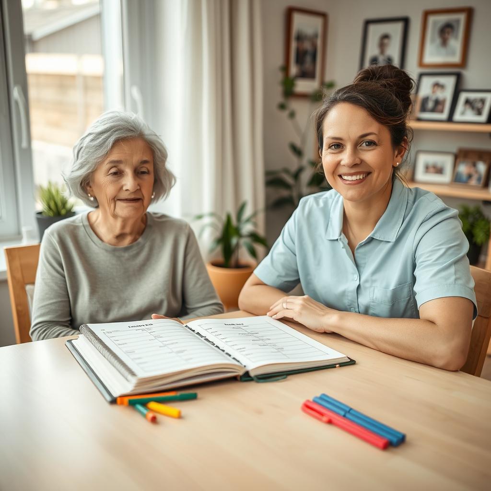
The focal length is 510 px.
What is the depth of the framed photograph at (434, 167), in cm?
344.3
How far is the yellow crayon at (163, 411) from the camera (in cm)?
89.5
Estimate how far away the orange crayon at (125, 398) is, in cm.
91.8
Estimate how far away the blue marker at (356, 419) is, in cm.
86.5
